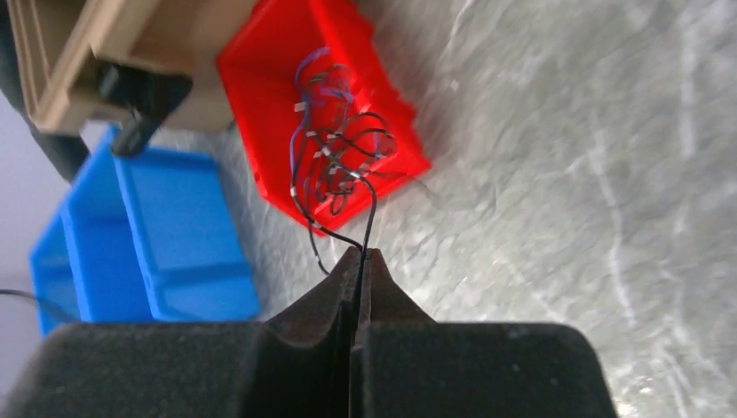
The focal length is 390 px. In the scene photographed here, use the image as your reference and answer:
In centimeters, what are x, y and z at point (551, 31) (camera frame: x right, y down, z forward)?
(12.4, -12.0, 25.5)

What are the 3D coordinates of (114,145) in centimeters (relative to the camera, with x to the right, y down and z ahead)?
(-18.9, -4.7, 28.9)

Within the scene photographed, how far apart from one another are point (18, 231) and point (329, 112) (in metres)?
0.740

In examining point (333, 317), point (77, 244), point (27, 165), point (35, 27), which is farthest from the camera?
point (27, 165)

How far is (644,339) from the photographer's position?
8.85 inches

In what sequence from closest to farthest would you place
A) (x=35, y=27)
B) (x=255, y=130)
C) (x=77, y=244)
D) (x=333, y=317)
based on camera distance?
(x=333, y=317) → (x=255, y=130) → (x=35, y=27) → (x=77, y=244)

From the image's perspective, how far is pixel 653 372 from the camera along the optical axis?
0.222 m

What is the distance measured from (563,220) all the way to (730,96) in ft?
0.354

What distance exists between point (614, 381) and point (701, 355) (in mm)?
49

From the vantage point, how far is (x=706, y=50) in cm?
20.8

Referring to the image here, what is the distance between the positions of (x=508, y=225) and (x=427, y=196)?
0.068m

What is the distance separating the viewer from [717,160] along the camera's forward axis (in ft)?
0.674

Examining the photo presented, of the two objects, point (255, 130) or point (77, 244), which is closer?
point (255, 130)

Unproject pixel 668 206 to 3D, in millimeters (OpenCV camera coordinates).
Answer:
(175, -1, 218)

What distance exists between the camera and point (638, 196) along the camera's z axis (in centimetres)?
22.6

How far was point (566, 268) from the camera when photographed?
25.0cm

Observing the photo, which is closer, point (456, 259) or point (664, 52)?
point (664, 52)

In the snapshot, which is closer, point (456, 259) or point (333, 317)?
point (333, 317)

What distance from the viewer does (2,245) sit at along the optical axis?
74.7 cm

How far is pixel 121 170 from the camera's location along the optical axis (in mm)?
376

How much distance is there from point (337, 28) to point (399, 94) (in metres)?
0.078

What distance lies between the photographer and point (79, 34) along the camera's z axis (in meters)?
0.268

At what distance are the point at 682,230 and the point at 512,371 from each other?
9.83 inches
